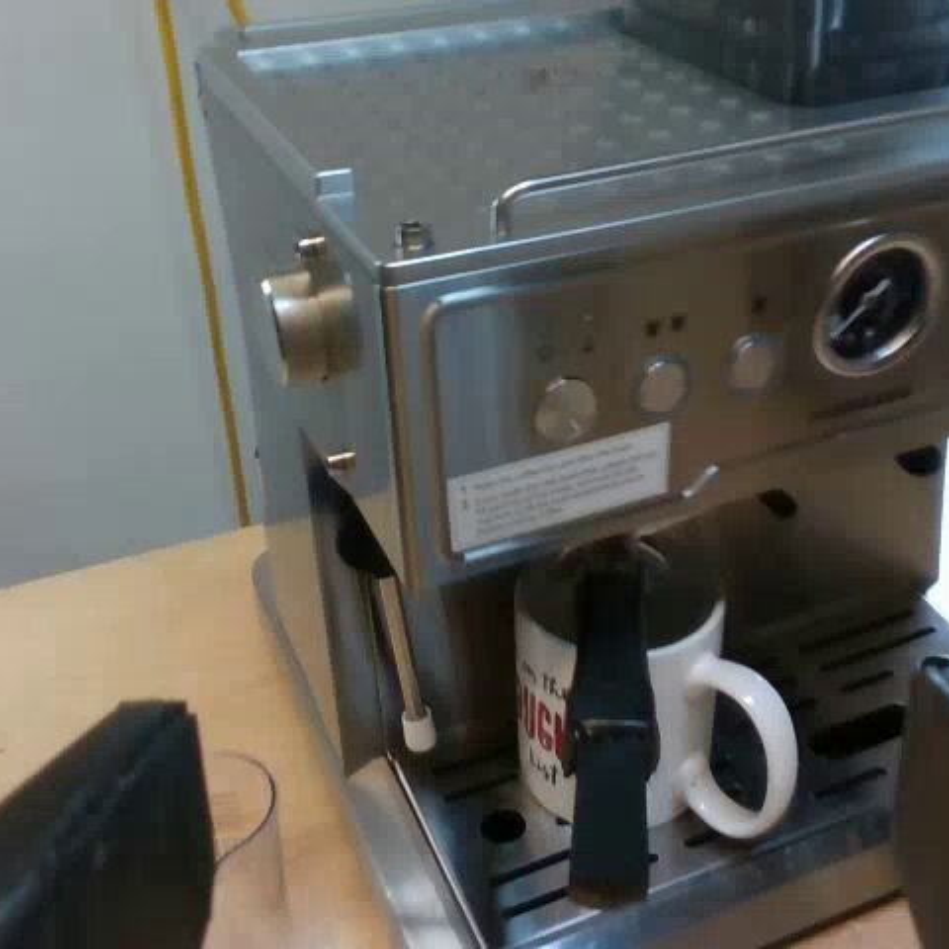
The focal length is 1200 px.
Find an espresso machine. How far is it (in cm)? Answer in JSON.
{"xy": [598, 267], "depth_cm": 30.9}
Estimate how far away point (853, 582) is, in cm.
59.3
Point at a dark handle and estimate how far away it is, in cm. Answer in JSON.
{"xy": [613, 742], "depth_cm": 33.4}
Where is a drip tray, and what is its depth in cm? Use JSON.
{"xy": [728, 894], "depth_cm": 46.4}
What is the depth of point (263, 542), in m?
0.748
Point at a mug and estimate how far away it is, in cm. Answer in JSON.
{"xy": [685, 607], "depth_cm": 45.1}
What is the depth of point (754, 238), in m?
0.326
